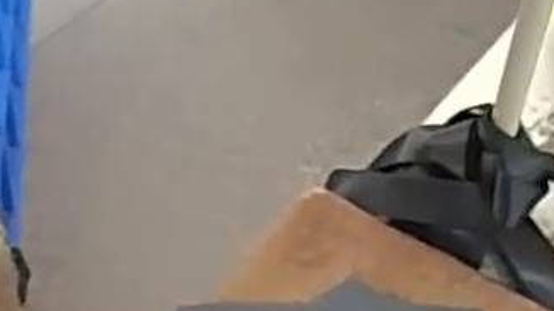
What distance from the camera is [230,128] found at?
2.06 m

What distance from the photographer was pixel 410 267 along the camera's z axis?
618mm

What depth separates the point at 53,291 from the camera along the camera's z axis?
5.241 feet

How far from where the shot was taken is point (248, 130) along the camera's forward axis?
6.735ft

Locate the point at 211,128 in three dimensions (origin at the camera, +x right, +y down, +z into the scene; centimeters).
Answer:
(-12.3, -5.2, 205.5)

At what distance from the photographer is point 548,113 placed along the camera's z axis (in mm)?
714

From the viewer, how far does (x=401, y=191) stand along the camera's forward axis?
2.054 ft

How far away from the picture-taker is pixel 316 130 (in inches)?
80.08

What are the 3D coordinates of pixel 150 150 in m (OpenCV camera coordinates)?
(-0.232, -0.010, 2.003)

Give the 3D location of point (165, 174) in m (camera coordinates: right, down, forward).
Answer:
(-0.201, 0.033, 1.968)

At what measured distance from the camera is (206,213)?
6.283ft

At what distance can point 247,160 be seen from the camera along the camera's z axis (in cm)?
202.5
